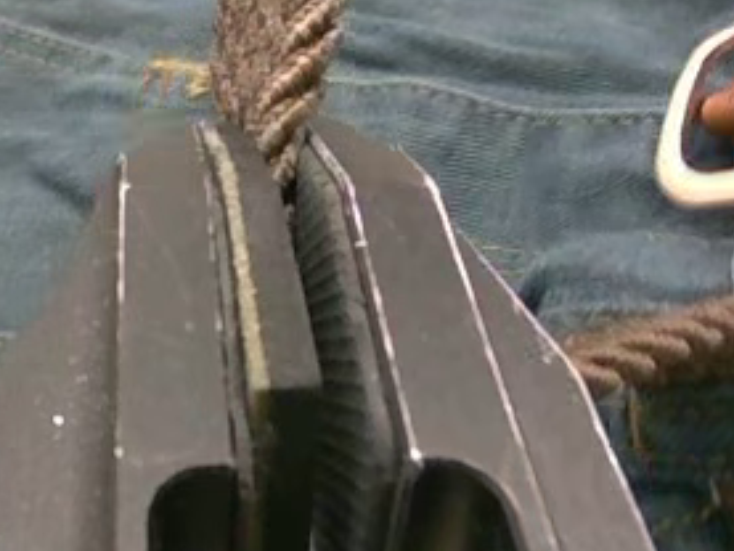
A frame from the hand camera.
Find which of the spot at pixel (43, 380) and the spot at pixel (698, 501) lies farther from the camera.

spot at pixel (698, 501)

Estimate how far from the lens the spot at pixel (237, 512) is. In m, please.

0.062

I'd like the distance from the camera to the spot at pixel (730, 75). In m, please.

0.223

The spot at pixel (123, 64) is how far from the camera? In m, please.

0.252

